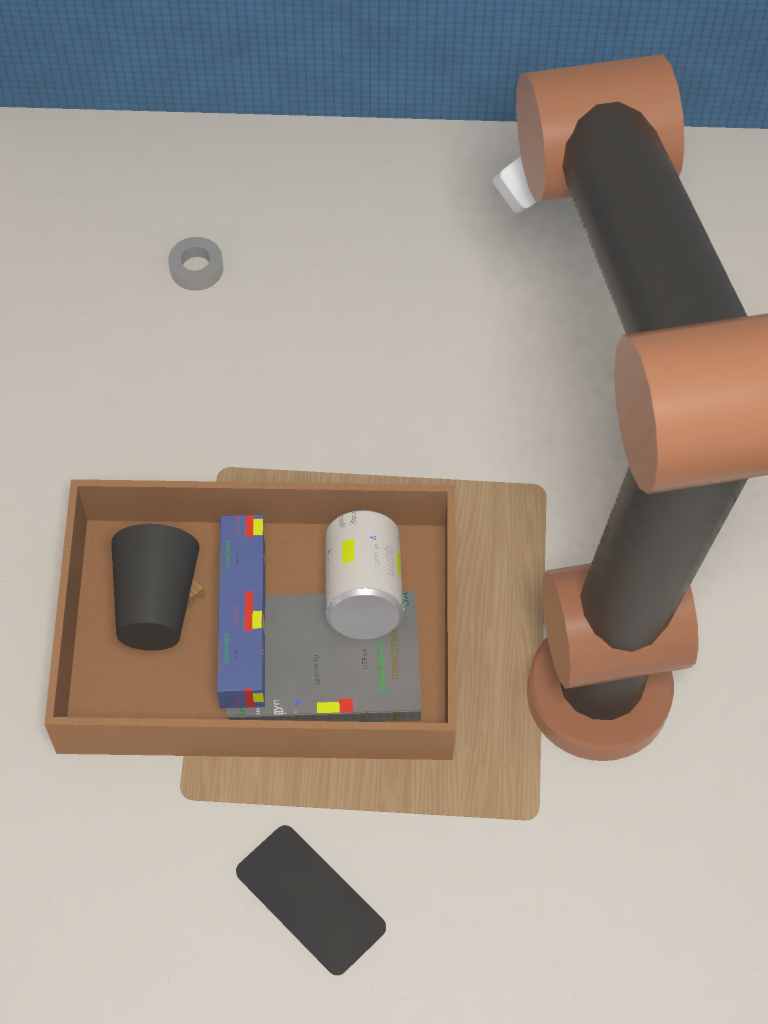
**Question:** What's the depth to the phone at (x=311, y=900)? Roughly is fine. Reply in plain English.
**Answer:** From the viewpoint of this photo, the phone at (x=311, y=900) is 1.7 meters away.

**Question:** Need depth of the box at (x=241, y=612) from the camera. Roughly is fine. Reply in plain English.
**Answer:** The estimated depth of the box at (x=241, y=612) from the camera is 1.8 meters.

**Question:** How far back from the lens is the book at (x=335, y=667)? Roughly is fine. Reply in plain English.
**Answer:** The camera is separated from the book at (x=335, y=667) by 1.8 meters.

**Question:** Given the spot at pixel (x=640, y=114) and the cup at (x=152, y=584), return the one farther from the camera. Reply in plain English.
**Answer:** Between the spot at pixel (x=640, y=114) and the cup at (x=152, y=584), the object deeper in the scene is the cup at (x=152, y=584).

**Question:** which is nearer, the spot at pixel (x=546, y=222) or the spot at pixel (x=567, y=962)
Reply in plain English.
**Answer:** Between the spot at pixel (x=546, y=222) and the spot at pixel (x=567, y=962), the one closer to the camera is the spot at pixel (x=567, y=962).

**Question:** What's the range from the camera to the spot at pixel (x=644, y=503)? Roughly is fine. Reply in plain English.
**Answer:** From where the picture was taken, the spot at pixel (x=644, y=503) is about 1.3 meters away.

**Question:** What's the range from the camera to the spot at pixel (x=182, y=721)? Roughly is fine. Reply in plain English.
**Answer:** Seen from the camera, the spot at pixel (x=182, y=721) lies at a depth of 1.7 meters.

